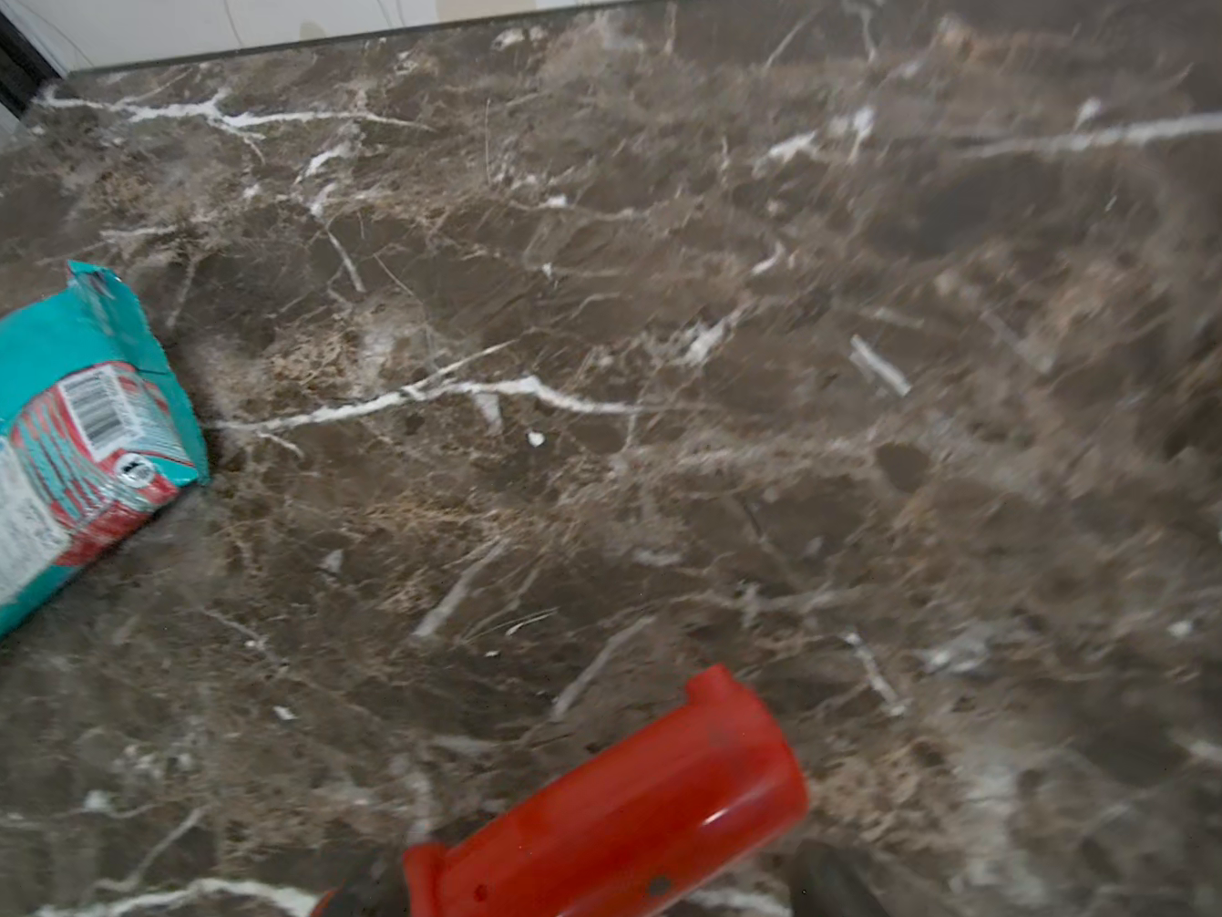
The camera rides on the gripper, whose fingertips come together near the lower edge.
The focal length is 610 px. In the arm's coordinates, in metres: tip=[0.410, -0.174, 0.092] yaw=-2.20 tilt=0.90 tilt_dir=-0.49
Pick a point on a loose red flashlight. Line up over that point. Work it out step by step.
Loose red flashlight: at (629, 822)
Spot straight below the gripper: (633, 863)
Offset right in the picture ≈ -0.001 m
Offset up in the picture ≈ 0.008 m
Picture right, in the arm's axes = (cos(yaw), sin(yaw)) = (cos(-2.20), sin(-2.20)) = (-0.589, -0.808)
Picture up, in the arm's axes = (-sin(yaw), cos(yaw)) = (0.808, -0.589)
Move = offset right × picture right + offset up × picture up = -0.001 × (-0.589, -0.808) + 0.008 × (0.808, -0.589) = (0.007, -0.004) m
Goal = tip + move = (0.410, -0.174) + (0.007, -0.004) = (0.417, -0.178) m
Length of the move = √(0.007² + (-0.004)²) = 0.008 m
Already lined up (within 0.02 m)? 0.008 < 0.02, so yes
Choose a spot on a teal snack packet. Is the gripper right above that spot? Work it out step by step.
Teal snack packet: at (5, 500)
Spot straight below the gripper: (633, 863)
Offset right in the picture ≈ -0.228 m
Offset up in the picture ≈ 0.108 m
Picture right, in the arm's axes = (cos(yaw), sin(yaw)) = (cos(-2.20), sin(-2.20)) = (-0.589, -0.808)
Picture up, in the arm's axes = (-sin(yaw), cos(yaw)) = (0.808, -0.589)
Move = offset right × picture right + offset up × picture up = -0.228 × (-0.589, -0.808) + 0.108 × (0.808, -0.589) = (0.222, 0.121) m
Goal = tip + move = (0.410, -0.174) + (0.222, 0.121) = (0.632, -0.053) m
Length of the move = √(0.222² + 0.121²) = 0.253 m
Lined up (within 0.02 m)? 0.253 ≥ 0.02, so no
